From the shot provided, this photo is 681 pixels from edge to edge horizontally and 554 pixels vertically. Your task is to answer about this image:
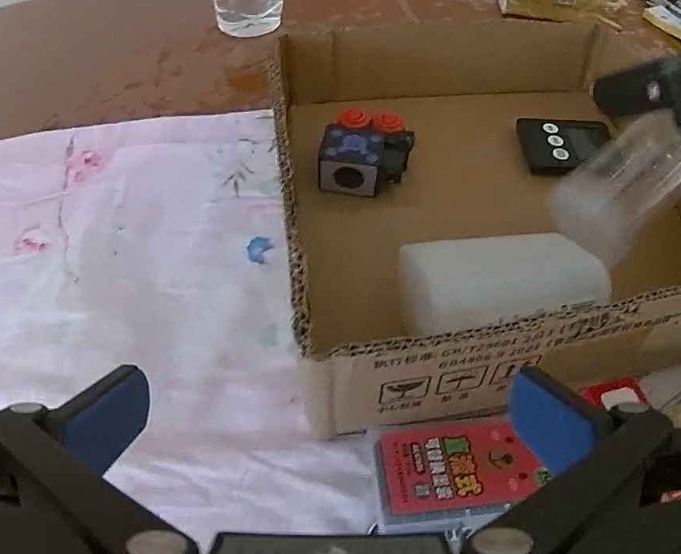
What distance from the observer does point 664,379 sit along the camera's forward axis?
27.9cm

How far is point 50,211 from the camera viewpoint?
34.5 centimetres

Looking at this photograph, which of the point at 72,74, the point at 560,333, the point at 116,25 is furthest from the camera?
the point at 116,25

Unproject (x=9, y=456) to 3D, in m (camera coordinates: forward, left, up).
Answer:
(0.077, 0.050, -0.028)

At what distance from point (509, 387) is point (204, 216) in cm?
20.3

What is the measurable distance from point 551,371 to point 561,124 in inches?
8.08

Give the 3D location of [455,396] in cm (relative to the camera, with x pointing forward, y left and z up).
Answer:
(24.6, -4.9, -5.2)

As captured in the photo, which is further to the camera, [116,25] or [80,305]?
[116,25]

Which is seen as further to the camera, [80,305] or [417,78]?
[417,78]

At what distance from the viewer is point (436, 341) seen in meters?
0.21

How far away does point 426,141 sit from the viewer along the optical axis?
14.96 inches

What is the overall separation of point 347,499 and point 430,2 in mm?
485

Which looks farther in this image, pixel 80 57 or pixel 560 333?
pixel 80 57

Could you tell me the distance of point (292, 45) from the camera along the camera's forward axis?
36.3 cm

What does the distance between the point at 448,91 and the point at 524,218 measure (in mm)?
130

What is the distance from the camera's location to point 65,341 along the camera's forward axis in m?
0.29

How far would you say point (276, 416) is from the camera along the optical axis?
0.27 meters

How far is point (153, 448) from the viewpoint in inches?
10.00

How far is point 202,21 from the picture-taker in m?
0.51

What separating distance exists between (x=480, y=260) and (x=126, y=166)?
0.798ft

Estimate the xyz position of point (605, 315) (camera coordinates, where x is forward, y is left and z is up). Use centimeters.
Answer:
(21.7, -10.5, -1.6)

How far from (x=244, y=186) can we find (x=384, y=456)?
7.73 inches

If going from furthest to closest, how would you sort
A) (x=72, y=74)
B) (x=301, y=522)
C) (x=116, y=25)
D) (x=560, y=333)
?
(x=116, y=25) → (x=72, y=74) → (x=301, y=522) → (x=560, y=333)
